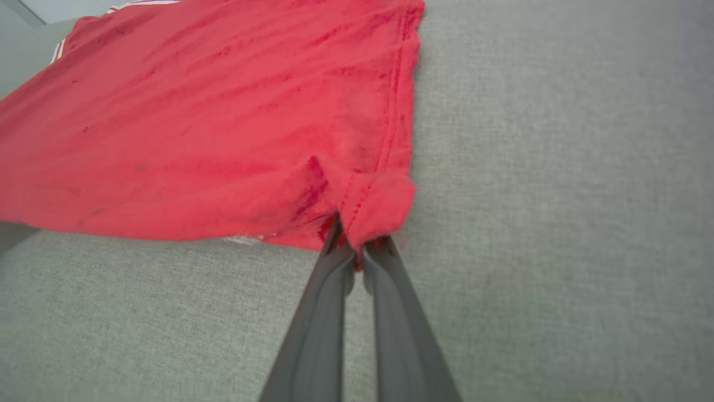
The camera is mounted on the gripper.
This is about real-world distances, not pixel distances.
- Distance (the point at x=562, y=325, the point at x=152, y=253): 232mm.
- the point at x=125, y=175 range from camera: 197mm.
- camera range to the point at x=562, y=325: 124mm.
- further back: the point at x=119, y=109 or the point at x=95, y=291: The point at x=119, y=109.
